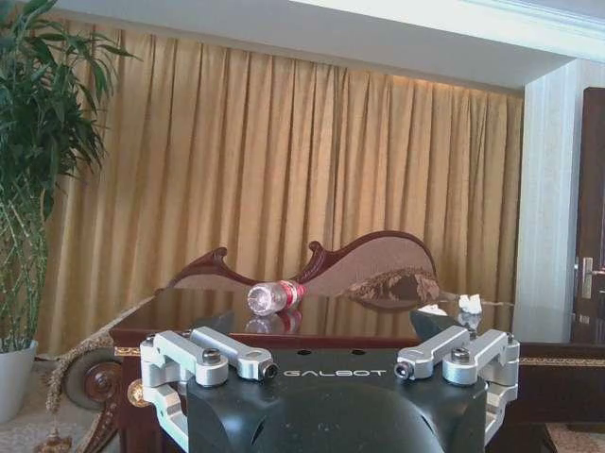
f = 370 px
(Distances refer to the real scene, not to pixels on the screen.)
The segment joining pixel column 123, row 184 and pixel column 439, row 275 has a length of 248 cm.
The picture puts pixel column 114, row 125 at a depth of 255 cm.
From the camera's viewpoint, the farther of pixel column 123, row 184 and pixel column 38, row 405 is pixel column 123, row 184.
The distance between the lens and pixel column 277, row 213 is 275 cm.
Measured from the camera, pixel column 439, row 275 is 300 cm away.
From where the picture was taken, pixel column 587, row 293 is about 215 cm away.
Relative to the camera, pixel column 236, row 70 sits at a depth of 273 cm.
